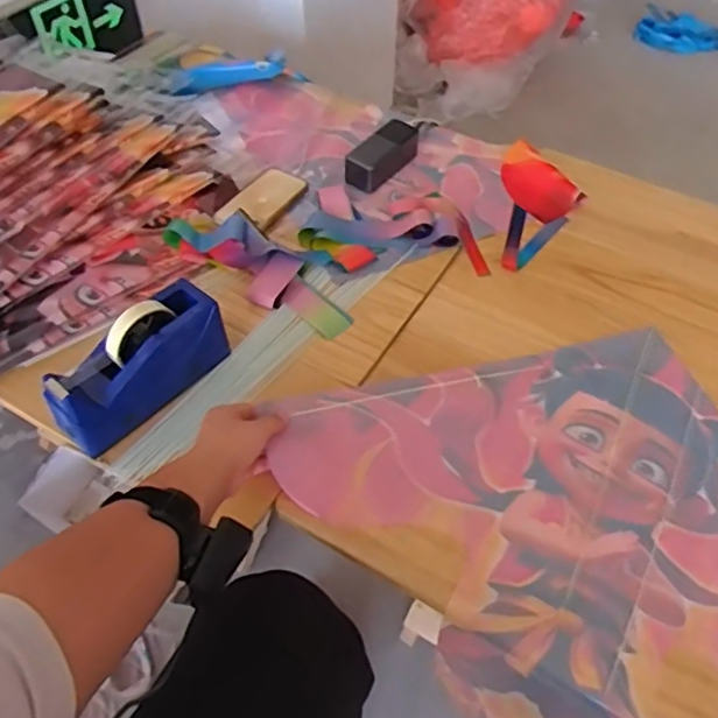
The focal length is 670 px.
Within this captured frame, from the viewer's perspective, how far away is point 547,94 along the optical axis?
2050mm

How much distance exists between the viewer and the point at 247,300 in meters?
0.882

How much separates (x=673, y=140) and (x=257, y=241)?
165.7cm

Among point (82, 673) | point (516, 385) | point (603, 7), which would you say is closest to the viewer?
point (82, 673)

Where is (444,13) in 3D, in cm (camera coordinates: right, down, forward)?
(24.8, -100.1, 193.8)

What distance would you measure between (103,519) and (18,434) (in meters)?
0.948

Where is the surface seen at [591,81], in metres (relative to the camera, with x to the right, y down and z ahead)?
(0.732, -0.876, 2.108)

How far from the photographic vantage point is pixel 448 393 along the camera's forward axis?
786 mm

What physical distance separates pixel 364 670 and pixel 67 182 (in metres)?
0.712

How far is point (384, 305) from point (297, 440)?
24.0 centimetres

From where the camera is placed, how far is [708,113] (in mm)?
2064

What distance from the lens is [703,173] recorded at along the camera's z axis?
1.990 metres

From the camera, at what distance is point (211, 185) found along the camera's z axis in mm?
983

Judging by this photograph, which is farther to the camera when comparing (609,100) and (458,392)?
(609,100)

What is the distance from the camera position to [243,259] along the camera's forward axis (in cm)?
90.5

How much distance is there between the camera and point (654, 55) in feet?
7.280

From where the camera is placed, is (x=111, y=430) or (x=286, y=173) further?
(x=286, y=173)

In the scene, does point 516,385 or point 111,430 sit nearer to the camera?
point 111,430

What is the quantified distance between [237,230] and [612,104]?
1633mm

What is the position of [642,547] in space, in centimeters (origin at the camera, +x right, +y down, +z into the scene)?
(29.0, 19.2, 68.3)

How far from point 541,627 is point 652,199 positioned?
2.204 feet

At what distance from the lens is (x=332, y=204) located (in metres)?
0.982

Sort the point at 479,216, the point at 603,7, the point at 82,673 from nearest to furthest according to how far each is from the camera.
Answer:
the point at 82,673
the point at 479,216
the point at 603,7
